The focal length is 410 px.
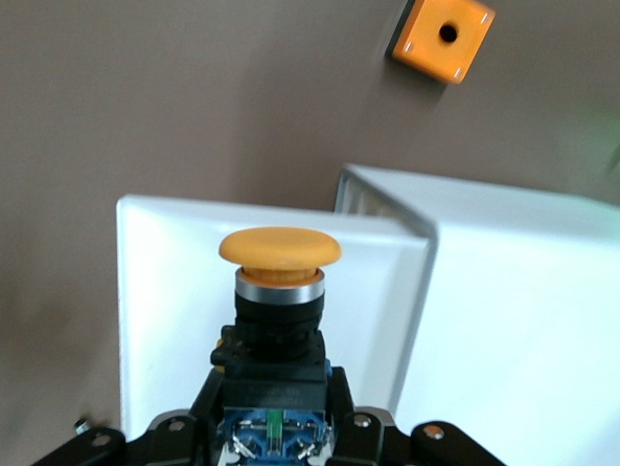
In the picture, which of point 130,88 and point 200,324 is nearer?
point 200,324

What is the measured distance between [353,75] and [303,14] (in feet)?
0.293

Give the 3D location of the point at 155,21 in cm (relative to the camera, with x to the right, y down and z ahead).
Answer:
(-17.0, -23.2, 44.3)

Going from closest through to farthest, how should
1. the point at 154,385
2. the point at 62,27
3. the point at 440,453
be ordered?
the point at 440,453, the point at 154,385, the point at 62,27

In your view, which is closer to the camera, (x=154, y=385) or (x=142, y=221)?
(x=142, y=221)

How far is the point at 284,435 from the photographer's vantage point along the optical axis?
0.135m

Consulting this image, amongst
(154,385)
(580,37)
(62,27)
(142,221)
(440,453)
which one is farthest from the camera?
(580,37)

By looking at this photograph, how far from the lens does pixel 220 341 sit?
5.82 inches

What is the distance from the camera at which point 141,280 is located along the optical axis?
291 mm

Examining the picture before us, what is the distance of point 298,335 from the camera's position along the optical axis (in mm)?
135

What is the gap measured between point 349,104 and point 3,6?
38.6 cm

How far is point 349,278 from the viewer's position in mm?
311

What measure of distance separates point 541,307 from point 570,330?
0.035 metres

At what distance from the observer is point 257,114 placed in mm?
492

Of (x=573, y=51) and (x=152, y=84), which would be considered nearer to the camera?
(x=152, y=84)

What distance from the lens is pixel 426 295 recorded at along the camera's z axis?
0.898ft

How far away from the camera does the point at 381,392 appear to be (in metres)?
0.329

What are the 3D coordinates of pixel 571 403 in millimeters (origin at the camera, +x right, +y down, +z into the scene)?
(214, 140, 329)

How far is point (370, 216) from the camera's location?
1.306ft

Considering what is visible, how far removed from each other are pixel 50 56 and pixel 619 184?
30.12 inches

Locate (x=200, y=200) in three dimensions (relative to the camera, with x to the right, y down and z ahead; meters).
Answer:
(-0.141, -0.042, 0.519)

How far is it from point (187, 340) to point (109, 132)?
293 millimetres

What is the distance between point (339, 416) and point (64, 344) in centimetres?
57.0
